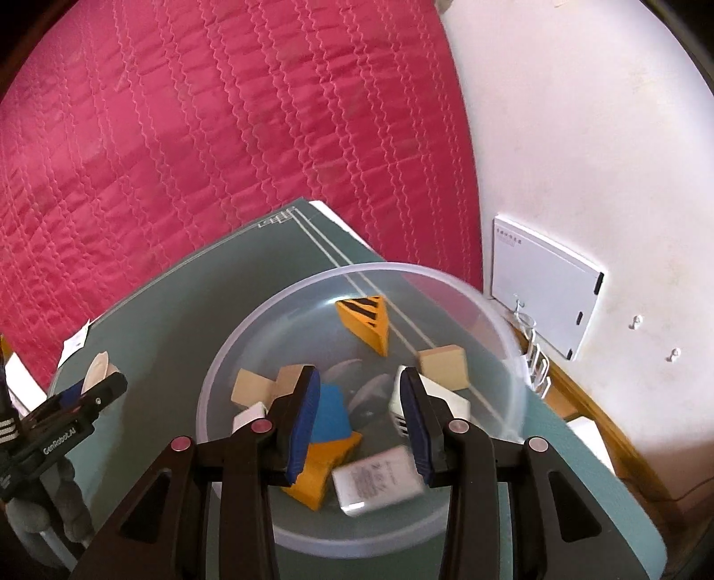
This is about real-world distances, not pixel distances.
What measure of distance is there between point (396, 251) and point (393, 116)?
360mm

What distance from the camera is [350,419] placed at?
172 mm

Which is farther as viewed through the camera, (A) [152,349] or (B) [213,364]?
(A) [152,349]

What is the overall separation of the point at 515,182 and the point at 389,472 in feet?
2.533

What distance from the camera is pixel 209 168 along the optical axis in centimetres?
46.8

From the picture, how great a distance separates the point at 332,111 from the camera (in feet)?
1.635

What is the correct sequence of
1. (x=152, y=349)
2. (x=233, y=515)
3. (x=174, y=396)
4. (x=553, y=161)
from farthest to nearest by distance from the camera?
(x=553, y=161), (x=152, y=349), (x=174, y=396), (x=233, y=515)

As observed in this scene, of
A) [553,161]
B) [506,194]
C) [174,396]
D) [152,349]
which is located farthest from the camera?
[506,194]

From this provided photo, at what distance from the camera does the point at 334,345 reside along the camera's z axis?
228mm

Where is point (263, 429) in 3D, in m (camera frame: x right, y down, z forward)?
(-0.029, 0.039, 0.074)

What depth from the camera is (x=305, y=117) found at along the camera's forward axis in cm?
48.7

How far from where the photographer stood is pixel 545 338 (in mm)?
740

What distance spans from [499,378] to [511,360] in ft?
0.092

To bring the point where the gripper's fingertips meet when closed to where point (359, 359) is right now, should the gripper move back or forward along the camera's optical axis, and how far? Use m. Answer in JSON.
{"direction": "forward", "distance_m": 0.082}

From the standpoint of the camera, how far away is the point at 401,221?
0.696m

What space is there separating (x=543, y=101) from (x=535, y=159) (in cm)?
16.3

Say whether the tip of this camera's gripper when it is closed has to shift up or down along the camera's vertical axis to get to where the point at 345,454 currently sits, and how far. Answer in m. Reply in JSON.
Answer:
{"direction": "down", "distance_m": 0.053}

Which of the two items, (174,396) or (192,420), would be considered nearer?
(192,420)

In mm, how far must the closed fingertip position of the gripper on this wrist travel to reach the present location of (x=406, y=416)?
36

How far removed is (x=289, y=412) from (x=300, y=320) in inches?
6.61

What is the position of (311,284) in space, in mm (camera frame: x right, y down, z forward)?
(-43, -17, 251)

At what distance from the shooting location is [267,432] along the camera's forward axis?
0.073 metres

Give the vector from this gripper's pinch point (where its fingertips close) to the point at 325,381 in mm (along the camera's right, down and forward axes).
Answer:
(-26, 23, 72)

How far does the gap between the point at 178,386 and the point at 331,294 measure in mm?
193

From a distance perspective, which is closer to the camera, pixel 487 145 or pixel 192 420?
pixel 192 420

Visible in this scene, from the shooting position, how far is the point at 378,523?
0.116 metres

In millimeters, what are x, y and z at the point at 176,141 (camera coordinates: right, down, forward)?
(-375, -334, 403)
